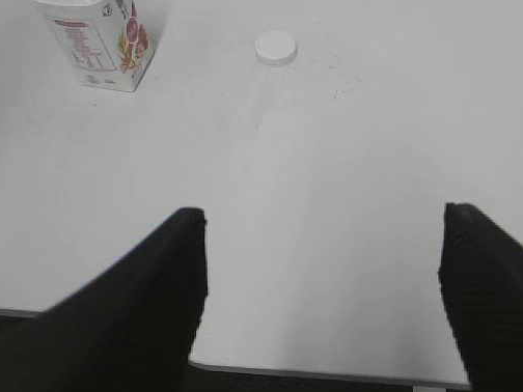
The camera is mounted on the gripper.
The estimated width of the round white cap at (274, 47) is 3.8 centimeters.
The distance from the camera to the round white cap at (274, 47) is 48.6 centimeters.
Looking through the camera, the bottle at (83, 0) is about 38.0 centimeters away.
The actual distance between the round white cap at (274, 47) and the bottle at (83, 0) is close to 16.8 centimeters.
